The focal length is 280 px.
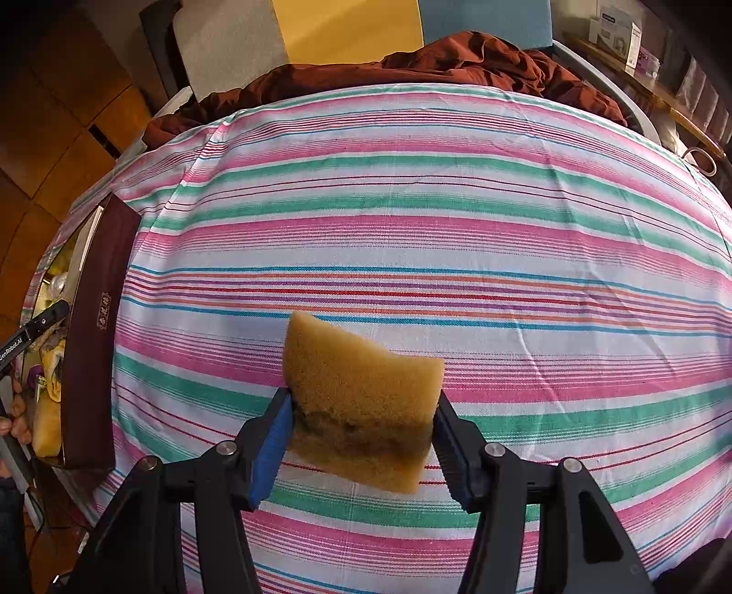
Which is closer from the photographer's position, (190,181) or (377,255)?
(377,255)

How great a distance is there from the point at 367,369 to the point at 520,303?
0.096 metres

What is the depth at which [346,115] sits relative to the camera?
0.720ft

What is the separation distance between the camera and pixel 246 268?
0.565 feet

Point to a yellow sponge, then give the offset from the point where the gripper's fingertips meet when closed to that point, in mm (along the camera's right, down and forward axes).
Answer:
(362, 388), offset (0, -12, -31)

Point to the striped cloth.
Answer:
(411, 236)

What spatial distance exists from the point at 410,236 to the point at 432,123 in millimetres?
132

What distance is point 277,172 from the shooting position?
7.99 inches

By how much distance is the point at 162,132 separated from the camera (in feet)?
1.149

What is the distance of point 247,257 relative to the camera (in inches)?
6.90

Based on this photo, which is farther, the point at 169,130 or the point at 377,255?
the point at 169,130

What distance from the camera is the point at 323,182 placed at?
7.42 inches

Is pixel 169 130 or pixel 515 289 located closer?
pixel 515 289

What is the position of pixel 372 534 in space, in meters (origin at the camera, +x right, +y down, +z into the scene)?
(0.006, 0.103, 0.106)

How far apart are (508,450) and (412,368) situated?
44mm

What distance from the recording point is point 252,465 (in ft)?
0.223

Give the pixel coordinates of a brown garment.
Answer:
(435,64)

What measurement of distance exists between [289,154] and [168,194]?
15.0 cm

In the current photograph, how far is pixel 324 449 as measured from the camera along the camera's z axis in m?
0.107

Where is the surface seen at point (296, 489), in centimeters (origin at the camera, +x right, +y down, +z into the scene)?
(-3.2, 8.5, 11.9)
